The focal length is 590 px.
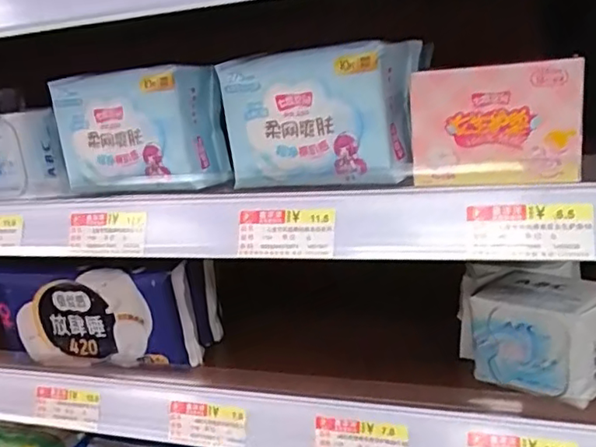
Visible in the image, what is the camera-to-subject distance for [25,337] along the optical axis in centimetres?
50.1

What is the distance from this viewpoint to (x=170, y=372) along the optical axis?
18.25 inches

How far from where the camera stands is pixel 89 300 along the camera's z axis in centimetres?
47.0

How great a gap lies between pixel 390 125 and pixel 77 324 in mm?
302

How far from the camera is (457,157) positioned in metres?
0.339

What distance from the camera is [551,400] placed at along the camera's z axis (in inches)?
14.85

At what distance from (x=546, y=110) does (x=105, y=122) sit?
0.955 feet

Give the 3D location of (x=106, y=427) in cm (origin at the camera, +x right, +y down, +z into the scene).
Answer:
(-15.4, 16.4, 47.1)

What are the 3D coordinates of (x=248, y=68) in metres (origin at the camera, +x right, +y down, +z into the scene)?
(-0.032, -0.099, 0.376)

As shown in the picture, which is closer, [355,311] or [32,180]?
[32,180]

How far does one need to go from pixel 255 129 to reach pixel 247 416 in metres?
0.208

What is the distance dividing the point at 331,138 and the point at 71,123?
201 millimetres

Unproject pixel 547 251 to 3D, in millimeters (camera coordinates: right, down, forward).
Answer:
(132, 15, 310)

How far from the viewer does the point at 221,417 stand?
1.434 feet

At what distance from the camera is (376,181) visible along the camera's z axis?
1.189 ft

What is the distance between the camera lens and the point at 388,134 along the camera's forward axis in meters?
0.351

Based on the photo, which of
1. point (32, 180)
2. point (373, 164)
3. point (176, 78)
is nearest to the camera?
point (373, 164)

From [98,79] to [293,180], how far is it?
0.536ft

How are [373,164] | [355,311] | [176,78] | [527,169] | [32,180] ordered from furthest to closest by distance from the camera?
[355,311], [32,180], [176,78], [373,164], [527,169]

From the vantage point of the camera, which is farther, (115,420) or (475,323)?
(115,420)

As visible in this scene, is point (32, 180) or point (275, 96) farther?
point (32, 180)

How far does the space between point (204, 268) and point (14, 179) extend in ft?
0.541

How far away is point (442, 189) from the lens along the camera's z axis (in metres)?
0.343
